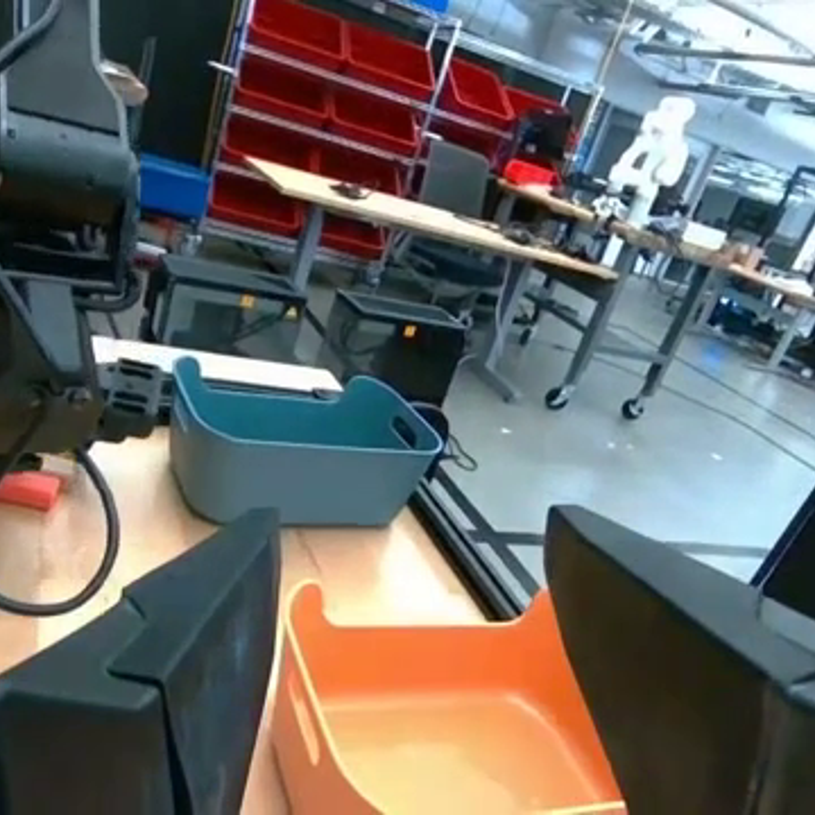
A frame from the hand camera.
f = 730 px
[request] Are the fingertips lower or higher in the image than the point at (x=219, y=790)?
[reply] In the image, the fingertips appear higher than the point at (x=219, y=790).
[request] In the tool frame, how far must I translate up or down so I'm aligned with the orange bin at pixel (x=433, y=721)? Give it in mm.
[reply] Move the gripper 253 mm down.
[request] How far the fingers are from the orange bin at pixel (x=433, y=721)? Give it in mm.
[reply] The orange bin is 344 mm away.
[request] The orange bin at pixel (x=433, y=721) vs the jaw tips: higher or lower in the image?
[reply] The orange bin at pixel (x=433, y=721) is lower in the image.
